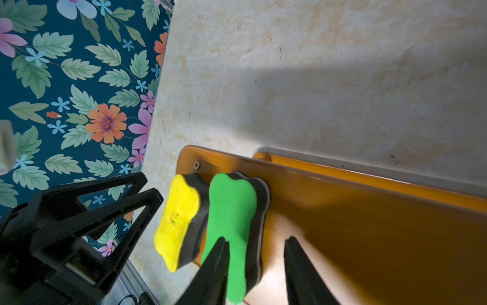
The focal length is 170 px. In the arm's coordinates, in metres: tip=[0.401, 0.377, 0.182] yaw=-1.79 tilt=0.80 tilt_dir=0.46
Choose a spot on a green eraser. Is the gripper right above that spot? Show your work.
Green eraser: pixel (231, 211)
Where the gripper would land: (269, 233)
Error right in the picture ≈ -0.017 m
Error up in the picture ≈ 0.015 m
Picture right, in the arm's axes = (cos(yaw), sin(yaw)) = (cos(-1.79), sin(-1.79)) = (-0.217, -0.976)
Picture up, in the arm's axes = (-sin(yaw), cos(yaw)) = (0.976, -0.217)
Move = error right × picture right + error up × picture up = -0.017 × (-0.217, -0.976) + 0.015 × (0.976, -0.217) = (0.018, 0.013) m
Target = tip + move = (0.401, 0.377) + (0.018, 0.013) = (0.419, 0.390) m
Length of the move = √(0.018² + 0.013²) = 0.022 m
Lined up (within 0.02 m)? 0.022 ≥ 0.02, so no
